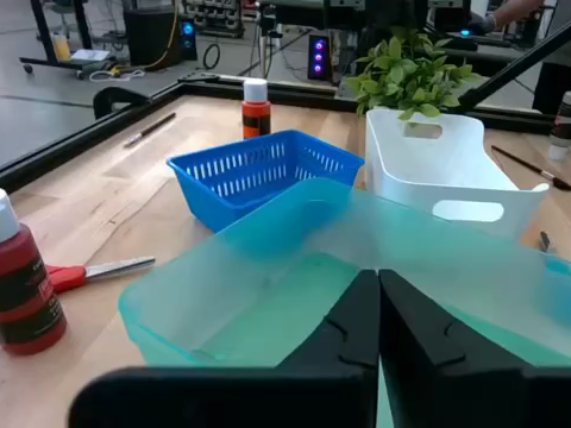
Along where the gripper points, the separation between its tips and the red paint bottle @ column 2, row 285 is 3.3 in.
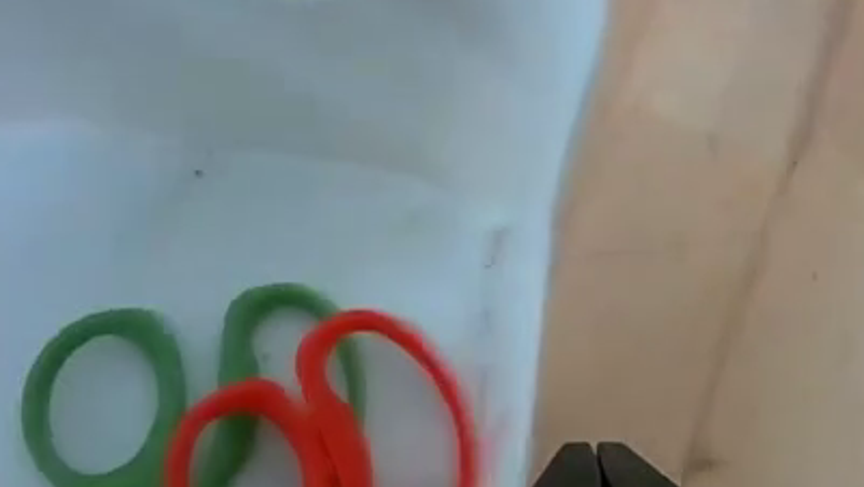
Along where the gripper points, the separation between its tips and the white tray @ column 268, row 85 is 2.8 in.
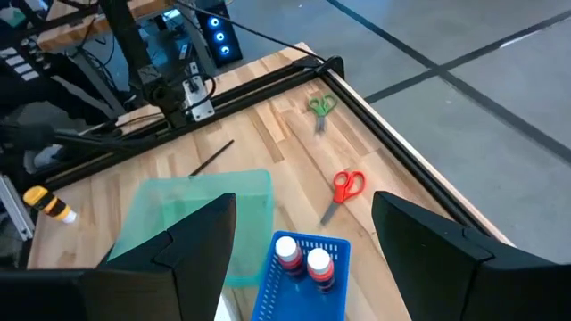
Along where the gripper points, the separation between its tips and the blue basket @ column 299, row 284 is 9.7 in.
